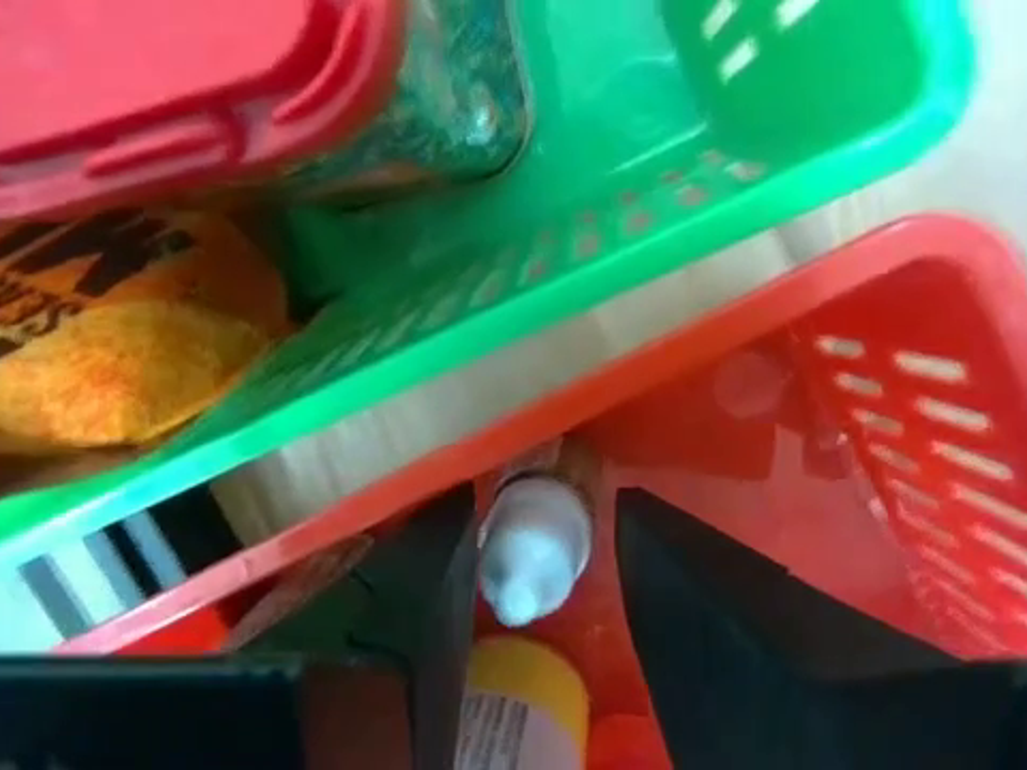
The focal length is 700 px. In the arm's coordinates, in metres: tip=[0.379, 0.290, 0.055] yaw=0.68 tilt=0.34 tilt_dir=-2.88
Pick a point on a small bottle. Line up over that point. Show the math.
Small bottle: at (535, 531)
Where the gripper would land: (547, 512)
Error right in the picture ≈ 0.001 m
Error up in the picture ≈ 0.002 m
Picture right, in the arm's axes = (cos(yaw), sin(yaw)) = (cos(0.68), sin(0.68)) = (0.778, 0.629)
Picture up, in the arm's axes = (-sin(yaw), cos(yaw)) = (-0.629, 0.778)
Move = error right * picture right + error up * picture up = 0.001 * (0.778, 0.629) + 0.002 * (-0.629, 0.778) = (0.000, 0.002) m
Goal = tip + move = (0.379, 0.290) + (0.000, 0.002) = (0.379, 0.292) m
Distance to move = sqrt(0.000^2 + 0.002^2) = 0.002 m
Lined up to begin with (within 0.02 m)? 0.002 < 0.02, so yes
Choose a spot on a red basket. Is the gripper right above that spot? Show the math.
Red basket: at (850, 418)
Where the gripper would land: (547, 512)
Error right in the picture ≈ 0.048 m
Error up in the picture ≈ 0.011 m
Picture right, in the arm's axes = (cos(yaw), sin(yaw)) = (cos(0.68), sin(0.68)) = (0.778, 0.629)
Picture up, in the arm's axes = (-sin(yaw), cos(yaw)) = (-0.629, 0.778)
Move = error right * picture right + error up * picture up = 0.048 * (0.778, 0.629) + 0.011 * (-0.629, 0.778) = (0.030, 0.039) m
Goal = tip + move = (0.379, 0.290) + (0.030, 0.039) = (0.409, 0.329) m
Distance to move = sqrt(0.030^2 + 0.039^2) = 0.049 m
Lined up (within 0.02 m)? 0.049 >= 0.02, so no
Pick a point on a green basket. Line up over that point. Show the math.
Green basket: at (722, 116)
Where the gripper would land: (547, 512)
Error right in the picture ≈ 0.023 m
Error up in the picture ≈ 0.063 m
Picture right, in the arm's axes = (cos(yaw), sin(yaw)) = (cos(0.68), sin(0.68)) = (0.778, 0.629)
Picture up, in the arm's axes = (-sin(yaw), cos(yaw)) = (-0.629, 0.778)
Move = error right * picture right + error up * picture up = 0.023 * (0.778, 0.629) + 0.063 * (-0.629, 0.778) = (-0.022, 0.063) m
Goal = tip + move = (0.379, 0.290) + (-0.022, 0.063) = (0.357, 0.353) m
Distance to move = sqrt((-0.022)^2 + 0.063^2) = 0.067 m
Lined up to begin with (within 0.02 m)? 0.067 >= 0.02, so no
